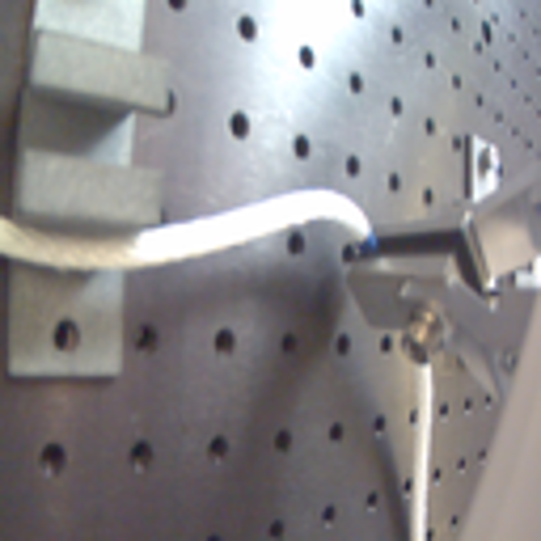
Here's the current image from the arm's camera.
<question>Range to the grey fixture at pixel x=86, y=200 in centimeters?</question>
<answer>7.8 centimeters</answer>
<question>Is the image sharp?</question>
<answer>No, it is rather blurry, with a bright glare near the top.</answer>
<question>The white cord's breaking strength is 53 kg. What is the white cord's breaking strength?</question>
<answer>53 kg</answer>
<question>How far apart are the grey fixture at pixel x=86, y=200 and the surface at x=500, y=57 in real space, point to point in centimeters?</question>
<answer>25.4 centimeters</answer>
<question>Range to the surface at x=310, y=382 in centimeters?</question>
<answer>15.0 centimeters</answer>
<question>Give me the range from the camera to the surface at x=234, y=505. In centimeters, please.</question>
<answer>13.3 centimeters</answer>
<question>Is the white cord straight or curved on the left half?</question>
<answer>It curves gently, rising toward the right.</answer>
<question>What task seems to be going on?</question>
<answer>Routing or handling a cable</answer>
